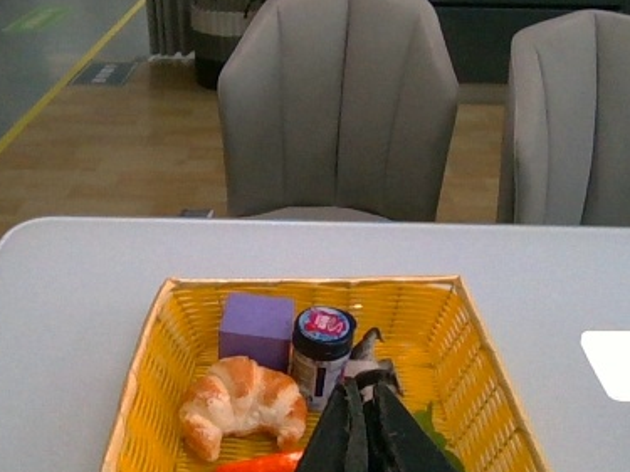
> So how far away from us is the spot at pixel <568, 150> in this picture? Reply in plain English.
The spot at pixel <568, 150> sits about 119 cm away.
> i need the depth for the spot at pixel <257, 89>
Reply in plain English.
124 cm.
> the spot at pixel <306, 183> or the spot at pixel <417, 19> nearer to camera
Reply in plain English.
It's the spot at pixel <417, 19>.
> Need depth of the spot at pixel <553, 217> from the camera. Reply in plain English.
Close to 125 cm.
